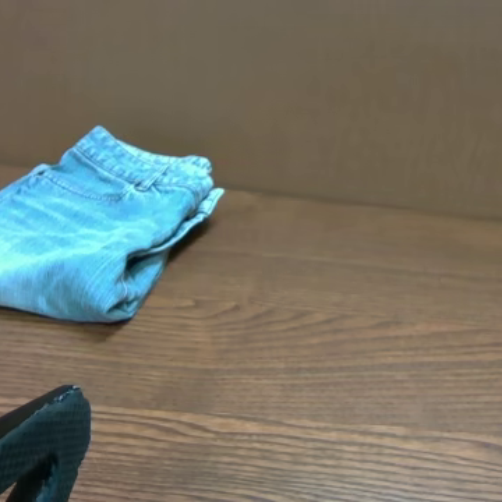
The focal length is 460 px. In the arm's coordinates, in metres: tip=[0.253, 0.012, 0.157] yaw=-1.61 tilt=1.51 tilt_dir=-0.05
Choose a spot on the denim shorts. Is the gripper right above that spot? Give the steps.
Denim shorts: at (43, 229)
Spot straight below the gripper: below the picture
Error right in the picture ≈ -0.230 m
Error up in the picture ≈ 0.311 m
Picture right, in the arm's axes = (cos(yaw), sin(yaw)) = (cos(-1.61), sin(-1.61)) = (-0.039, -0.999)
Picture up, in the arm's axes = (-sin(yaw), cos(yaw)) = (0.999, -0.039)
Move = error right · picture right + error up · picture up = -0.230 · (-0.039, -0.999) + 0.311 · (0.999, -0.039) = (0.320, 0.218) m
Target = tip + move = (0.253, 0.012) + (0.320, 0.218) = (0.573, 0.230) m
Distance to move = √(0.320² + 0.218²) = 0.387 m
Lined up (within 0.02 m)? 0.387 ≥ 0.02, so no
